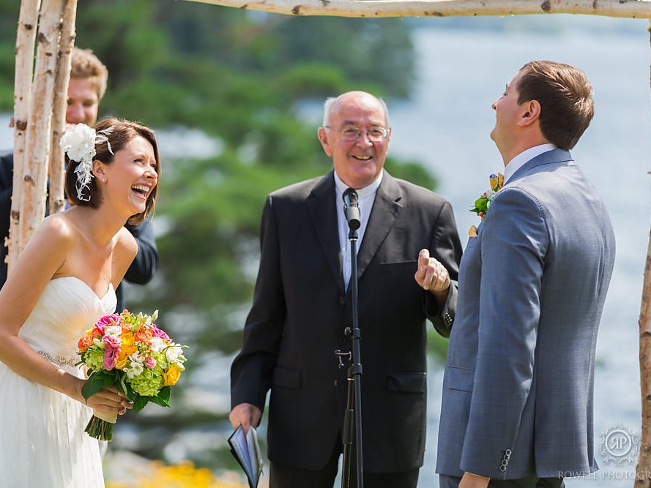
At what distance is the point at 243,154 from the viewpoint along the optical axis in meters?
18.8

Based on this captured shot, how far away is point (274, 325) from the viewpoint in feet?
23.8

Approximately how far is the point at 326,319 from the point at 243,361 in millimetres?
448

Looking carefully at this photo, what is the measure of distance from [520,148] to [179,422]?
46.9 feet

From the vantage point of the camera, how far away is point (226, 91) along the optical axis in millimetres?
18842

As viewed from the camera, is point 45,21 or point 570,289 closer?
point 570,289

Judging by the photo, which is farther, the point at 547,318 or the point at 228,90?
the point at 228,90

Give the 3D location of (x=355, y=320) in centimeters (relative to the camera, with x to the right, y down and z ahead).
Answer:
(10, 26, 604)

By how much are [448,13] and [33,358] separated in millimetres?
2184

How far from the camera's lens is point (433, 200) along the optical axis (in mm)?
7348

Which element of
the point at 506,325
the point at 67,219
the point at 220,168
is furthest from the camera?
the point at 220,168

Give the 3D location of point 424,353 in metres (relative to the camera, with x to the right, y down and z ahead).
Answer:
(0.39, 0.43, 7.10)

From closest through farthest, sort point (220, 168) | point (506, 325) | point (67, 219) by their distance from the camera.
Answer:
point (506, 325) → point (67, 219) → point (220, 168)

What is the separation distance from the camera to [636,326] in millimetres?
22601

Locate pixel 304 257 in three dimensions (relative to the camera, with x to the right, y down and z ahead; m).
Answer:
(-0.08, 0.06, 7.12)

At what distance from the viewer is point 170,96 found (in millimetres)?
18028

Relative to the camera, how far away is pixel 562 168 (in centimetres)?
537

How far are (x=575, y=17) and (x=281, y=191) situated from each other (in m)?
20.7

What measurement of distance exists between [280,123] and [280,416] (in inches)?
459

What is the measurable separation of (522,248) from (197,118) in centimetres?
1364

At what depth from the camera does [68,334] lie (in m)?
6.08

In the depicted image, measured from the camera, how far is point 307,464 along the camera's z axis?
6867mm

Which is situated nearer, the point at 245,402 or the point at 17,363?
the point at 17,363
